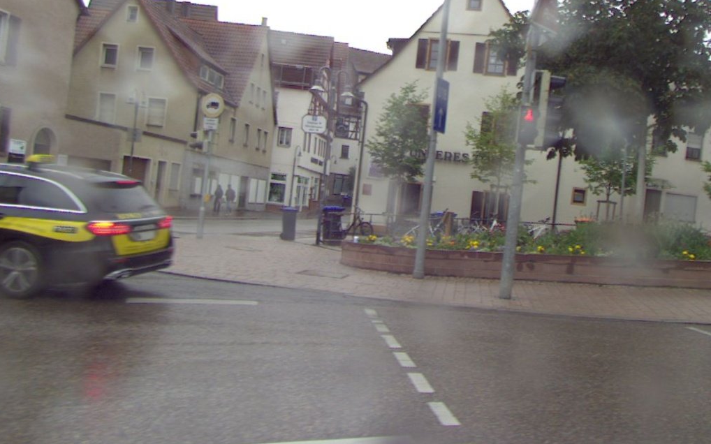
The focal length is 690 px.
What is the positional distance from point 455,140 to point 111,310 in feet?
77.9

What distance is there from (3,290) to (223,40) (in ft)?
35.7

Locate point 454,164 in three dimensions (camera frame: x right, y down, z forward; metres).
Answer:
(4.26, -2.40, 29.59)

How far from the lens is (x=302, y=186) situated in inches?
2314

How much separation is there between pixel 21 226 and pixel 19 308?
1.02m

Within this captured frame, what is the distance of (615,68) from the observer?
46.8 feet

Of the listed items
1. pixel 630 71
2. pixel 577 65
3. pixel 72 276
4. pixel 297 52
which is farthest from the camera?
pixel 297 52

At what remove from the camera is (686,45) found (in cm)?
1441

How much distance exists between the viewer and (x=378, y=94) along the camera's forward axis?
30342 mm

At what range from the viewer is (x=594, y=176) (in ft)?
84.3

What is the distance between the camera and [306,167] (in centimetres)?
5945

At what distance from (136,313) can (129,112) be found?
32.9 meters

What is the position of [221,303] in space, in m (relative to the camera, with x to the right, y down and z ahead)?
(-1.52, 0.88, 7.82)

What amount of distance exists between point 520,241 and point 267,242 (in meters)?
6.06

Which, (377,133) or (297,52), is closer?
(377,133)

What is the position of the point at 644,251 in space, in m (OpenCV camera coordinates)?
(5.46, 0.53, 12.99)

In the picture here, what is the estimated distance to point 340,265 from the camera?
12.6 metres

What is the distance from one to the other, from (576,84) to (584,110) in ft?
2.15

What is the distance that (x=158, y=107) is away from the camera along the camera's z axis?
125 feet

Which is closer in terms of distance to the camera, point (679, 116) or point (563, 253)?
point (563, 253)

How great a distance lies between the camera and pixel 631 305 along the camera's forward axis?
968cm

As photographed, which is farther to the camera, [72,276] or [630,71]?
[630,71]

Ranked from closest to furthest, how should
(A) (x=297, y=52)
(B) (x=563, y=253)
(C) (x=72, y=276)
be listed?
(C) (x=72, y=276), (B) (x=563, y=253), (A) (x=297, y=52)
